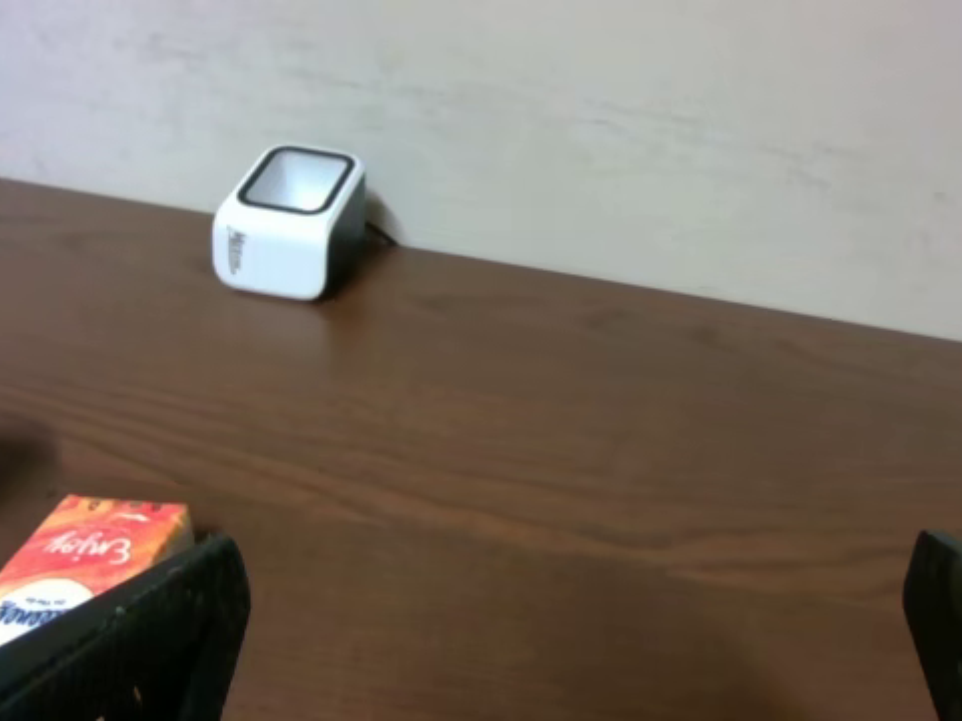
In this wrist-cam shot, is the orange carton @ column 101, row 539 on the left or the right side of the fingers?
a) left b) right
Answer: a
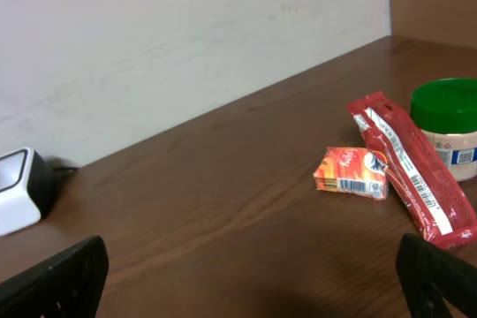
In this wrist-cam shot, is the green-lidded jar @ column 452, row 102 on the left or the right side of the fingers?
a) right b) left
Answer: a
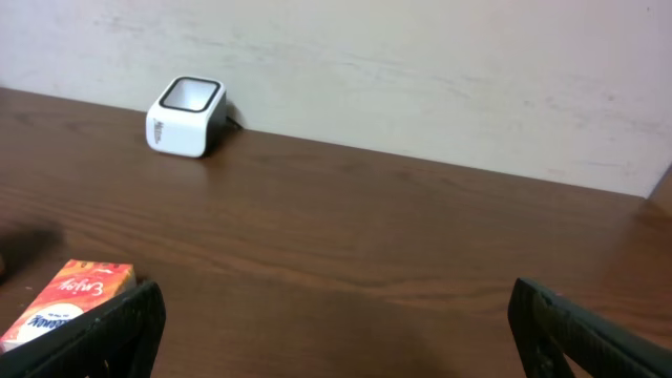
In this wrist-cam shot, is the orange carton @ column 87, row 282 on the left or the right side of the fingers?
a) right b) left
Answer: b
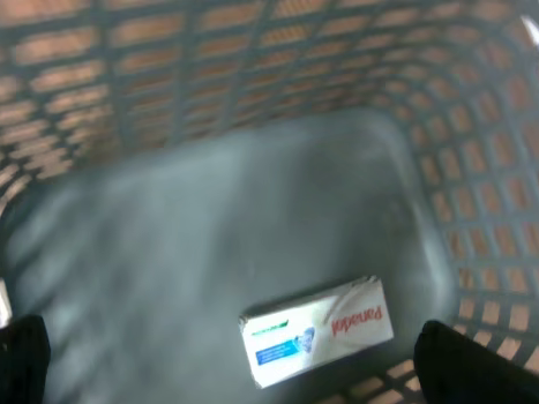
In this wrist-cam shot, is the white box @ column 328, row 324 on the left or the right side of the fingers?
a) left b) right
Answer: b
